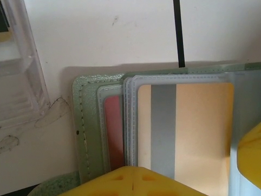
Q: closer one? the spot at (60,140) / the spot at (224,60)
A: Comparing the spot at (60,140) and the spot at (224,60), the smaller distance from the camera belongs to the spot at (60,140).
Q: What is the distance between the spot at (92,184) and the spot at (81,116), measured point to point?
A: The Euclidean distance from the spot at (92,184) to the spot at (81,116) measures 2.8 centimeters.
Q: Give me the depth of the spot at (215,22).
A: The camera is separated from the spot at (215,22) by 11.6 centimeters.
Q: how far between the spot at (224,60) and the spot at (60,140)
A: A string stretched from the spot at (224,60) to the spot at (60,140) would measure 9.7 centimeters.
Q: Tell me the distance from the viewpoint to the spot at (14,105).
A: The z-distance from the camera to the spot at (14,105) is 7.9 centimeters.
